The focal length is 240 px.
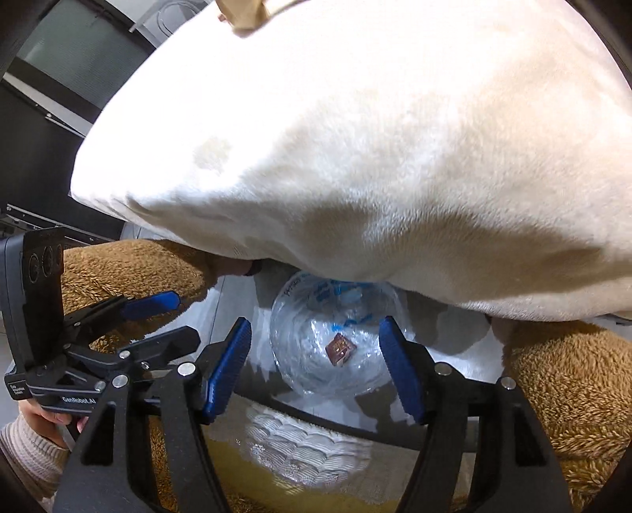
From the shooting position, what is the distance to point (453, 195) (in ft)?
0.255

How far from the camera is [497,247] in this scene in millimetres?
86

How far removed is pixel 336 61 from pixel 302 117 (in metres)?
0.038

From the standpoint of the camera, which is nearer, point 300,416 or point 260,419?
point 260,419

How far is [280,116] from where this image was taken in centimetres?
10.2

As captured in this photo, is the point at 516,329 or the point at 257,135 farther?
the point at 516,329

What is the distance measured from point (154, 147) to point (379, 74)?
0.178m

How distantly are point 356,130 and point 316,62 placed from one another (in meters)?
0.054

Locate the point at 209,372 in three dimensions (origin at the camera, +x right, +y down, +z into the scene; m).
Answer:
(-0.038, 0.041, 0.078)

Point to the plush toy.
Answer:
(569,395)

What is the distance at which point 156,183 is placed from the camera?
0.510 feet

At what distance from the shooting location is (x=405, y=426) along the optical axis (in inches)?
16.53

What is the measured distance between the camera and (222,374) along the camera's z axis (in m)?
0.080

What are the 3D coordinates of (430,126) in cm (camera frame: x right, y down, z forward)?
(4.4, -5.1, 7.3)

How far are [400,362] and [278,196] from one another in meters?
0.093

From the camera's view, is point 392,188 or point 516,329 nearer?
point 392,188

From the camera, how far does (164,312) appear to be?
0.190 m

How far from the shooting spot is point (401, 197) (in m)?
0.088
